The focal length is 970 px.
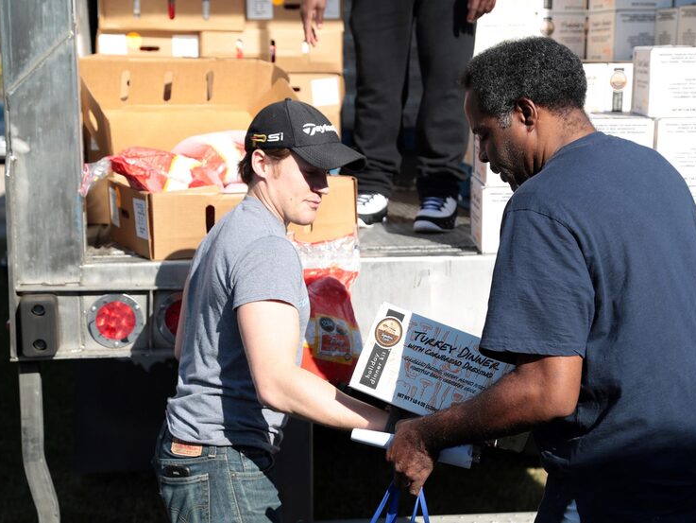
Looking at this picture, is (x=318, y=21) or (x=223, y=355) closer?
(x=223, y=355)

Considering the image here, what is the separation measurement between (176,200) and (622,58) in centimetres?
206

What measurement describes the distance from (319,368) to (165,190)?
915 millimetres

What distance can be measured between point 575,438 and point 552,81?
697mm

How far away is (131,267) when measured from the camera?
2.73m

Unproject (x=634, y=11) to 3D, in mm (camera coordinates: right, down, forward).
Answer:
(1163, -1013, 3959)

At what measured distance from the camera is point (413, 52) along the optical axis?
6.13 metres

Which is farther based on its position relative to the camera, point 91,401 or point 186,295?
point 91,401

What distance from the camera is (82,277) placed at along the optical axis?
2708mm

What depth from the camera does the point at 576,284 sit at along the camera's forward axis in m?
1.76

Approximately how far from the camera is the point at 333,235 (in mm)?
3028

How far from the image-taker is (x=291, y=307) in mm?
2036

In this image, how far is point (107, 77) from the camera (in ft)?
11.6

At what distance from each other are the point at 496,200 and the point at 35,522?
227cm

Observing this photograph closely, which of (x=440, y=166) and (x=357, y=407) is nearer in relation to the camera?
(x=357, y=407)

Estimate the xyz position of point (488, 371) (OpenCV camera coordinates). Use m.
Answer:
(0.32, 0.25, 2.24)

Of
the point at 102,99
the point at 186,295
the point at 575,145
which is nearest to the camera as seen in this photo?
the point at 575,145

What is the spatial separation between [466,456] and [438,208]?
5.18 ft

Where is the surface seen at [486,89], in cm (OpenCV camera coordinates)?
(28, -34, 195)

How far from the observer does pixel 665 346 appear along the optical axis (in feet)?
5.93

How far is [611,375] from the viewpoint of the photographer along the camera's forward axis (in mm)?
1819

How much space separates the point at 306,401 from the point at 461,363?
42 centimetres

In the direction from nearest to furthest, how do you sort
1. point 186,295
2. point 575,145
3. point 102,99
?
point 575,145
point 186,295
point 102,99
